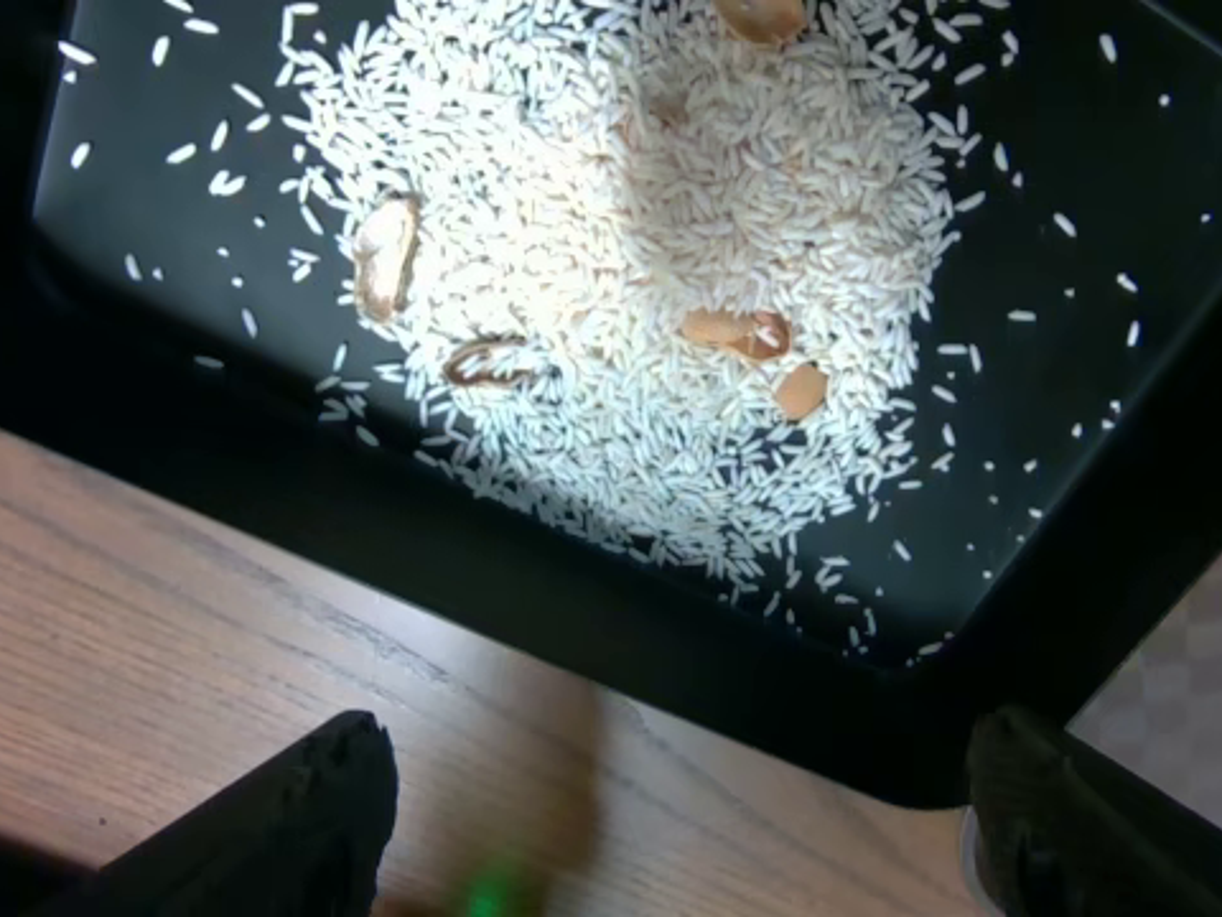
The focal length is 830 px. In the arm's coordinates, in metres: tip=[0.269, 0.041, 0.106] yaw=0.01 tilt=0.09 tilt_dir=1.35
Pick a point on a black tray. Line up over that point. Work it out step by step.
Black tray: pixel (3, 319)
Where the gripper would land: (663, 428)
Offset right in the picture ≈ -0.146 m
Offset up in the picture ≈ 0.027 m
Picture right, in the arm's axes = (cos(yaw), sin(yaw)) = (cos(0.01), sin(0.01)) = (1.000, 0.010)
Picture up, in the arm's axes = (-sin(yaw), cos(yaw)) = (-0.010, 1.000)
Move = offset right × picture right + offset up × picture up = -0.146 × (1.000, 0.010) + 0.027 × (-0.010, 1.000) = (-0.146, 0.026) m
New position = tip + move = (0.269, 0.041) + (-0.146, 0.026) = (0.123, 0.067) m
Distance to move = √((-0.146)² + 0.026²) = 0.148 m
Lined up before the move (within 0.02 m)? 0.148 ≥ 0.02, so no
